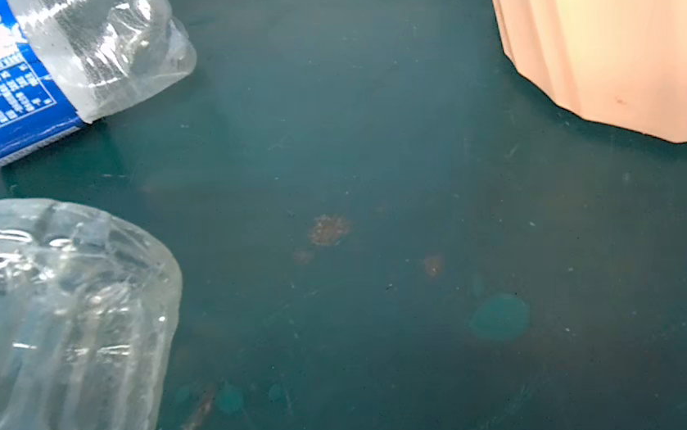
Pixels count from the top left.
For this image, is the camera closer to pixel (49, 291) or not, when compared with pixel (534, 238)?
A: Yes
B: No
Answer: A
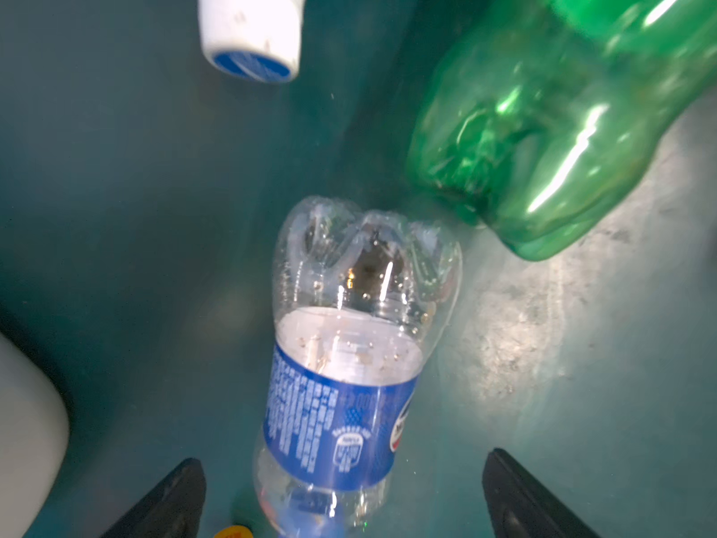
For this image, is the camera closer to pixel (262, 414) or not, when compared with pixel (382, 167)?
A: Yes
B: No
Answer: B
